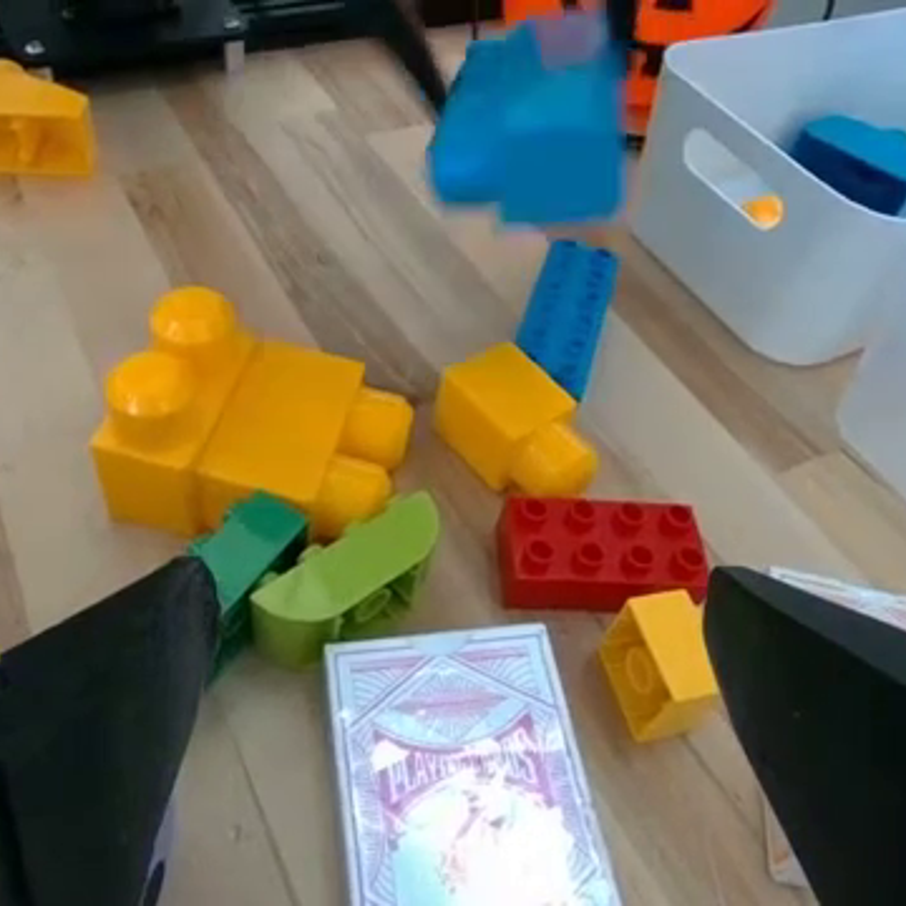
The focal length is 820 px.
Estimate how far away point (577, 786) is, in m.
0.214
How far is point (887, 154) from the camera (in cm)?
40.1
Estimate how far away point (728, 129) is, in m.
0.323
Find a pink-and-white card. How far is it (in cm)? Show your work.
Pixel: (461, 758)
Endpoints: (339, 788), (579, 762)
Size in pixels = √((579 − 339)² + (788 − 762)²) = 241 px
True size ≈ 6.4 cm
Distance from the camera = focal length × true size ÷ size in pixels = 820 × 6.4 ÷ 241 = 21.8 cm
